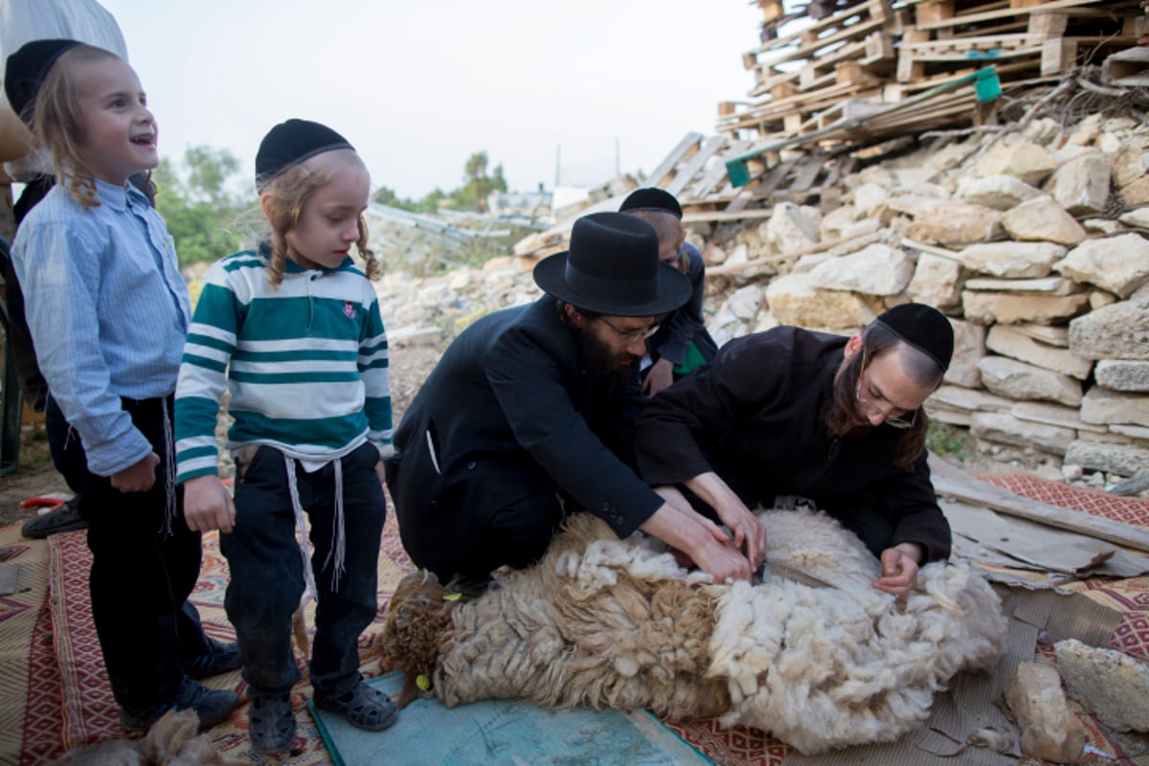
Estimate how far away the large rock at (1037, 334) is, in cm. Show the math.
Endpoints: (1012, 327), (1067, 333)
Actual size ≈ 37.3 cm
Apparent size = √((1067 − 1012)² + (333 − 327)²) = 55 px
Focal length ≈ 710 px
Distance from the camera = focal length × actual size / apparent size = 710 × 37.3 / 55 = 481.5 cm
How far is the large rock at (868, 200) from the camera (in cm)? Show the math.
Endpoints: (853, 196), (888, 196)
Actual size ≈ 33.0 cm
Apparent size = 888 − 853 = 35 px
Distance from the camera = focal length × actual size / apparent size = 710 × 33.0 / 35 = 669.4 cm
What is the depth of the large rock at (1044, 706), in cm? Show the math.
Endpoints: (1027, 661), (1060, 763)
Actual size ≈ 29.9 cm
Apparent size = √((1060 − 1027)² + (763 − 661)²) = 107 px
Distance from the camera = focal length × actual size / apparent size = 710 × 29.9 / 107 = 198.4 cm
